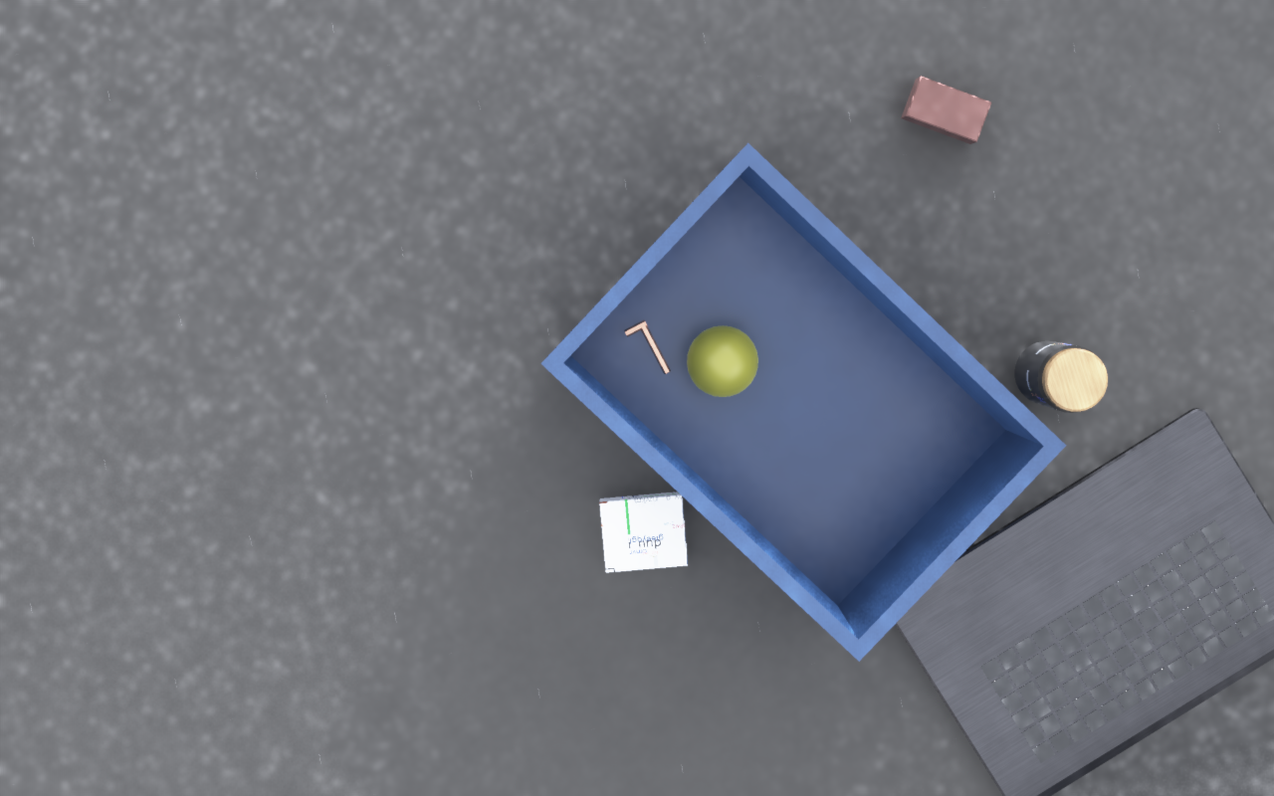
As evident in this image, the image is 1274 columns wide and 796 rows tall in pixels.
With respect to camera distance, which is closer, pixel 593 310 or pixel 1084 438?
pixel 593 310

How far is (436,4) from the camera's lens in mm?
1783

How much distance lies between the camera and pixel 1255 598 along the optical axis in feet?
5.945

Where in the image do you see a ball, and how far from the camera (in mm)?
(722,361), 1738 mm

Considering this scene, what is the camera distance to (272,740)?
6.005 feet

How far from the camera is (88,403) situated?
1.807m

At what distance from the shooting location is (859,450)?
181.1 cm

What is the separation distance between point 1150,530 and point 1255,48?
467mm

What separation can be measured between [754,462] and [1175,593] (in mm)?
421

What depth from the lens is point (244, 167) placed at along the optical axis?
179.3cm

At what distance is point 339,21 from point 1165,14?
0.777 m

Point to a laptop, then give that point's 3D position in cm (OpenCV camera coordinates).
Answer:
(1117,631), at (45.9, 22.3, 181.3)

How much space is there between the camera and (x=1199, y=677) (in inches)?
71.57

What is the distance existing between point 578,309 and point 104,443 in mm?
471

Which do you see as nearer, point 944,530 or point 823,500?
point 944,530

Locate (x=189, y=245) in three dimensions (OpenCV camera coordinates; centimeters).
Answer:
(-42.4, -14.5, 179.8)

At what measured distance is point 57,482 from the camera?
5.946 ft

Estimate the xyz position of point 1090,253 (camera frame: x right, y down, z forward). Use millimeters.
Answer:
(431, -138, 1802)
